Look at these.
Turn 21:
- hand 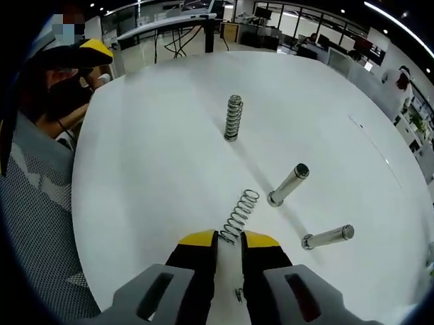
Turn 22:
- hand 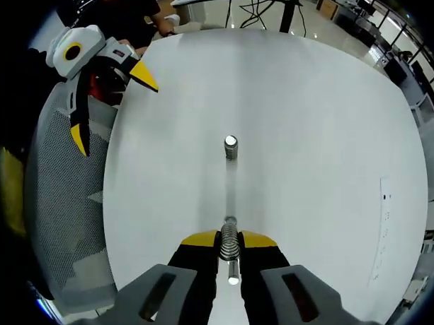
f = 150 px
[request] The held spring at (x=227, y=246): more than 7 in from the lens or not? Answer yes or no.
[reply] No.
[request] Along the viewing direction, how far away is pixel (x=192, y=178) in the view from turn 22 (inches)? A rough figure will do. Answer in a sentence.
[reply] I'd estimate 8 in.
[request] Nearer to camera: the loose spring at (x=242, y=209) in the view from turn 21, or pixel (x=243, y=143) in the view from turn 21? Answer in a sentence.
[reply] The loose spring at (x=242, y=209) in the view from turn 21 sits closer.
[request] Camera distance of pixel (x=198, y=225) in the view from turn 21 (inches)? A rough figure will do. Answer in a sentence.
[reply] It's 5 in away.
